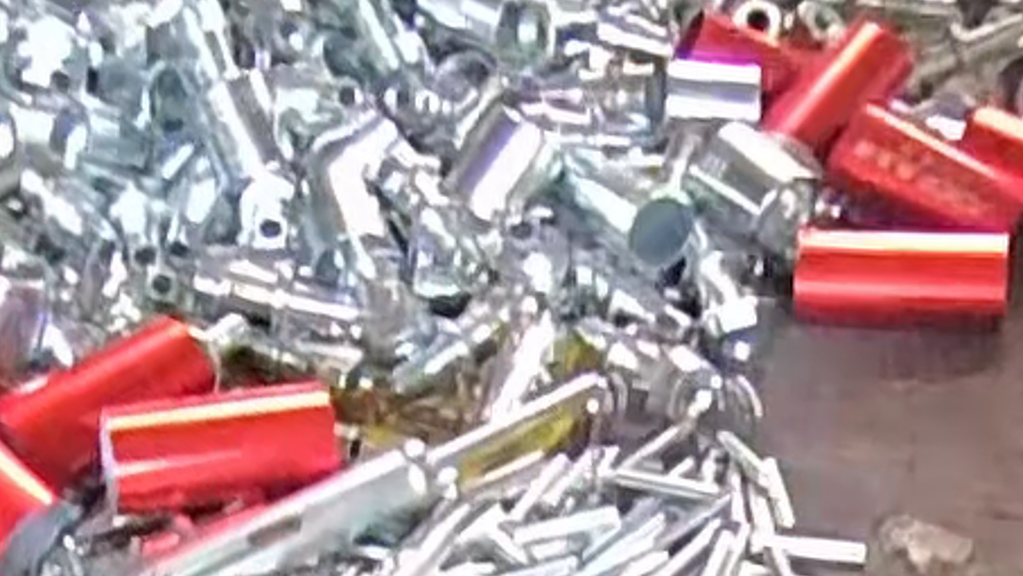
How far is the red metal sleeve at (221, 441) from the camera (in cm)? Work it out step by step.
Opposite edges: (101, 469), (341, 437)
Actual size ~ 6.6 cm
Size in pixels = sqrt((341 - 101)**2 + (469 - 437)**2) = 242 px
Focal length ~ 1430 px
Distance from the camera = focal length * actual size / size in pixels = 1430 * 6.6 / 242 = 39.0 cm
